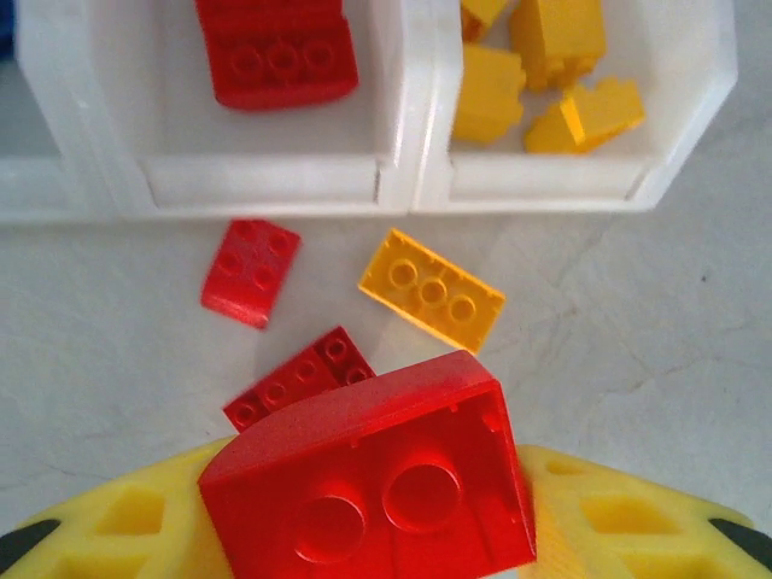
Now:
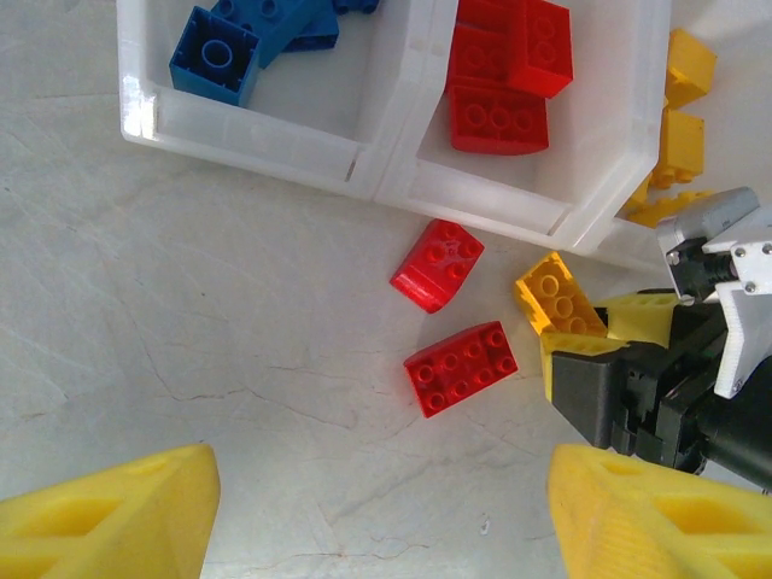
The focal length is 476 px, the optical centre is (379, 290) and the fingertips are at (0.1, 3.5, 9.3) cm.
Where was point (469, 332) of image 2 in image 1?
[301, 350]
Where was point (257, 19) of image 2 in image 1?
out of view
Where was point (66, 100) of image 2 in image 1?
out of view
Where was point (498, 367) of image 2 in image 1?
[346, 382]
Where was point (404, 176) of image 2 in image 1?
[133, 184]
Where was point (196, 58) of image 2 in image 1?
out of view
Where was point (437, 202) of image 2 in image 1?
[204, 201]
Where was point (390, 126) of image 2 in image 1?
[61, 128]
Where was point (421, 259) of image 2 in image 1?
[217, 273]
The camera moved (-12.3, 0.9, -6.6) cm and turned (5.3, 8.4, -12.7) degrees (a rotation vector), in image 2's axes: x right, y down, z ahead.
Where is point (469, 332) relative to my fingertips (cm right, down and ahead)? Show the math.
Match in image 1: (301, 350)
Lens distortion: small
With the camera's turn undone = (301, 350) rotated by (-5.3, -8.4, 12.7) degrees = (209, 371)
Shift in x = 209 − 469 = -260 px
Pixels from centre = 209 − 379 = -170 px
Depth = (focal length × move right − pixels from centre × move ahead) / shift = (476 × (-12.3) − (-170) × (-6.6)) / (-260) = (-5854.8 − 1122) / (-260) = -6976.8 / (-260) = 26.8 cm
Right of the camera = (x − centre x) × depth / focal length = (469 − 379) × 26.8 / 476 = 5.1 cm
Down from the camera = (y − centre y) × depth / focal length = (332 − 290) × 26.8 / 476 = 2.4 cm
Offset = (right, down, depth) − fingertips = (5.1, 2.4, 26.8) − (0.1, 3.5, 9.3) = (5.0, -1.1, 17.5) cm
Would the fingertips close on that exact spot? no
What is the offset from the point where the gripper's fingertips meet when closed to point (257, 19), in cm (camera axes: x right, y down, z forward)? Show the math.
Match in image 1: out of view, so can't triangulate
Depth ≈ 23.2 cm
Right of the camera ≈ -6.0 cm
Down from the camera ≈ -13.4 cm
Offset = (right, down, depth) − fingertips = (-6.0, -13.4, 23.2) − (0.1, 3.5, 9.3) = (-6.1, -16.9, 13.9) cm
Would the fingertips close on that exact spot? no
